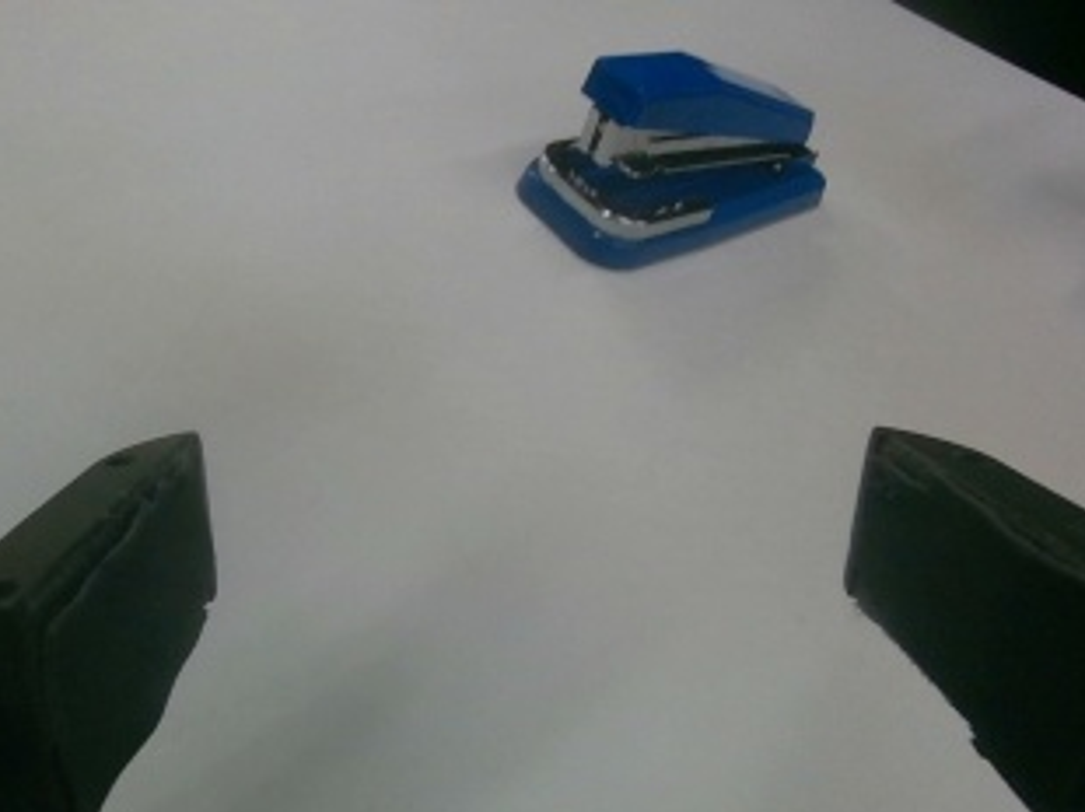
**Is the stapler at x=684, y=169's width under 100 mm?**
yep

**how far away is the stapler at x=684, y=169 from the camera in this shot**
Close to 26.5 cm.

